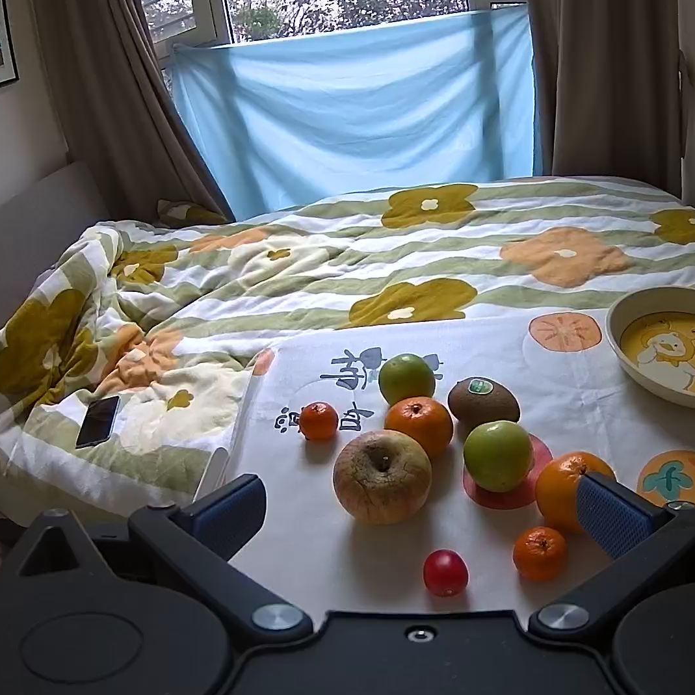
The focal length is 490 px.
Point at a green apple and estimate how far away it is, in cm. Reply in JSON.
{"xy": [499, 452], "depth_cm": 35.5}
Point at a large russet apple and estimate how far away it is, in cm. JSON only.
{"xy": [383, 472], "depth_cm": 34.0}
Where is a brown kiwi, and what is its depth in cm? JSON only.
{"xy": [478, 402], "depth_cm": 41.2}
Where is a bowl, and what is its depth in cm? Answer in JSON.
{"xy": [694, 346], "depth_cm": 47.1}
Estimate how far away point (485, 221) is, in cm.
122.3
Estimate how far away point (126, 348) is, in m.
0.967
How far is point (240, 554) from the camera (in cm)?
34.9
